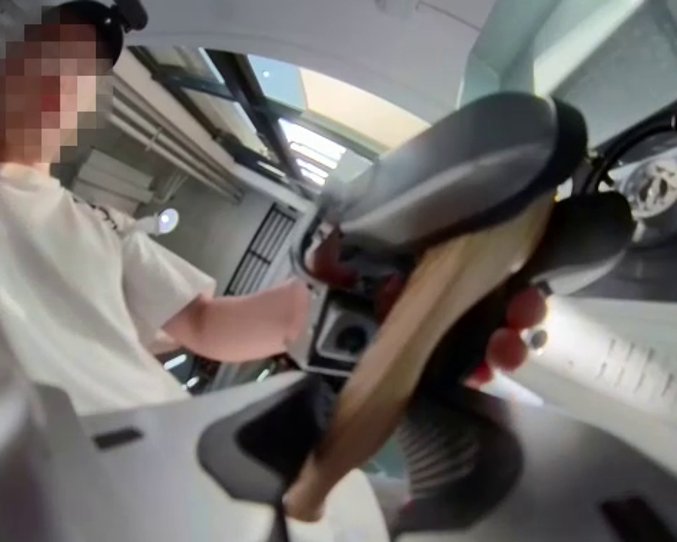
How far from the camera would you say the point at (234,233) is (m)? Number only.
5.44
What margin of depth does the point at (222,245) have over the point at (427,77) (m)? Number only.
4.91
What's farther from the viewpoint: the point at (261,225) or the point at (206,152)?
point at (261,225)
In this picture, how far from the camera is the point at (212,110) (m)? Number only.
2.81
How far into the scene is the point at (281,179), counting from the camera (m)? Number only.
4.44
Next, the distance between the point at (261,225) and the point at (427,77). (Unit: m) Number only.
5.61
